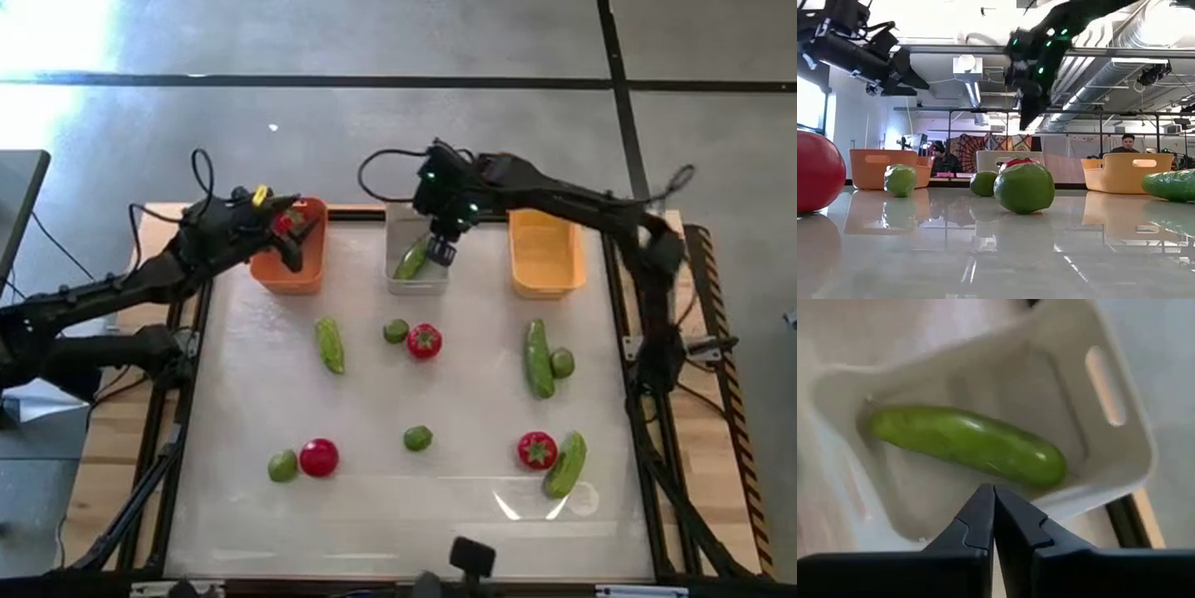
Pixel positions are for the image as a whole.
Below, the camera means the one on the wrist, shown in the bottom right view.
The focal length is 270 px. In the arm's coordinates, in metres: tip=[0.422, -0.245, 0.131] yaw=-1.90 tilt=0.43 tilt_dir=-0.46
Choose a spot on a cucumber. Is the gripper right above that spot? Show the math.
Cucumber: pixel (968, 444)
Going straight down, the gripper lands at: (974, 480)
Gap right in the image ≈ -0.007 m
Gap up in the image ≈ 0.028 m
Image right, in the arm's axes = (cos(yaw), sin(yaw)) = (cos(-1.90), sin(-1.90)) = (-0.323, -0.946)
Image up, in the arm's axes = (-sin(yaw), cos(yaw)) = (0.946, -0.323)
Move = gap right * image right + gap up * image up = -0.007 * (-0.323, -0.946) + 0.028 * (0.946, -0.323) = (0.029, -0.002) m
Goal = tip + move = (0.422, -0.245) + (0.029, -0.002) = (0.451, -0.247) m
Distance to move = sqrt(0.029^2 + (-0.002)^2) = 0.029 m
Lined up (within 0.02 m)? 0.029 >= 0.02, so no
